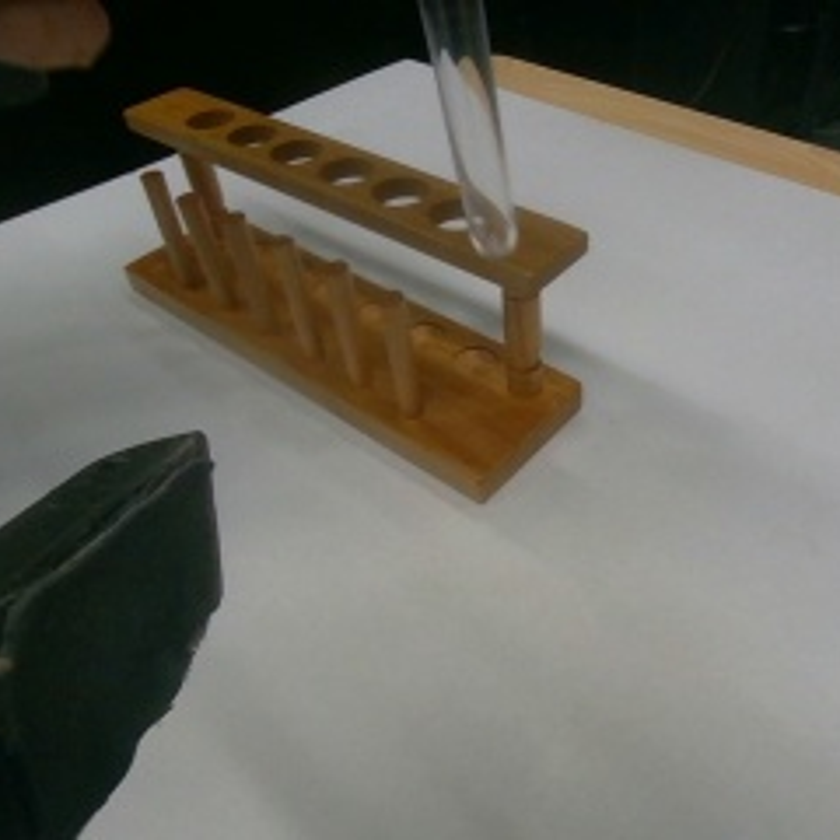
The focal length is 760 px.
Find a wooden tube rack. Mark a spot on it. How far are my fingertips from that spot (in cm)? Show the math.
Where the fingertips would meet: pixel (569, 476), depth ≈ 11.2 cm
Wooden tube rack: pixel (456, 397), depth ≈ 31.1 cm
Ahead = object depth − fingertip depth = 31.1 − 11.2 = 19.9 cm
Right of the fingertips ≈ -3.0 cm
Down from the fingertips ≈ -1.8 cm
Distance = √(ahead² + right² + down²) = √(19.9² + (-3.0)² + (-1.8)²) = 20.2 cm
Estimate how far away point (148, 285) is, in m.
0.379
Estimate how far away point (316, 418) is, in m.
0.326
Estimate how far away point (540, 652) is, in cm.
24.6
